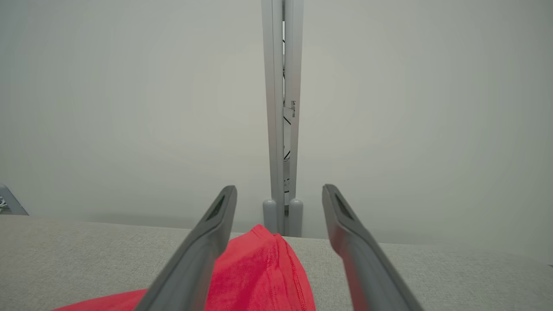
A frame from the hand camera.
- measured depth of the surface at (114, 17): 405 mm.
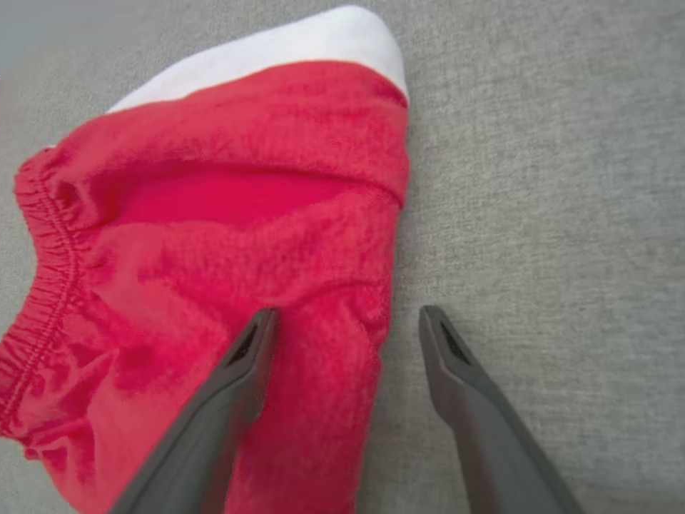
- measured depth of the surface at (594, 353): 90 mm.
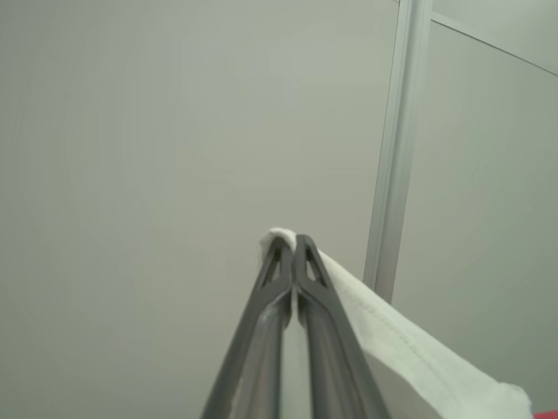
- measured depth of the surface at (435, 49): 477 mm.
